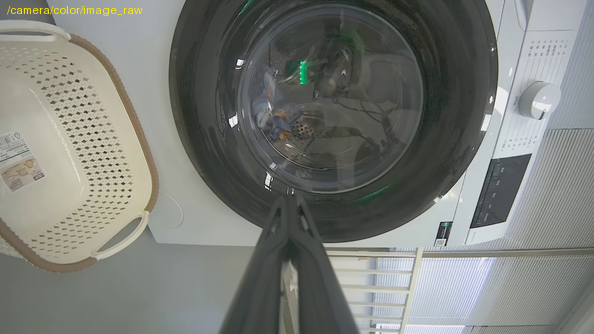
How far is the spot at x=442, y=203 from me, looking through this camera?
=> roughly 39 cm
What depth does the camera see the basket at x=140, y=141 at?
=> roughly 37 cm
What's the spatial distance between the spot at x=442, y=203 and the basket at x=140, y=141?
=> roughly 53 cm
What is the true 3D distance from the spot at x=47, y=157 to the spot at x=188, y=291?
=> roughly 54 cm
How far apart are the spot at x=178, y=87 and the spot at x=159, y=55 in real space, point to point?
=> roughly 7 cm
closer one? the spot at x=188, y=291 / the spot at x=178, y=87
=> the spot at x=178, y=87
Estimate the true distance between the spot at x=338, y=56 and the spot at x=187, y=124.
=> roughly 25 cm
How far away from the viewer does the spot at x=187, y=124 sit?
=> roughly 34 cm
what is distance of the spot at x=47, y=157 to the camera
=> roughly 33 cm
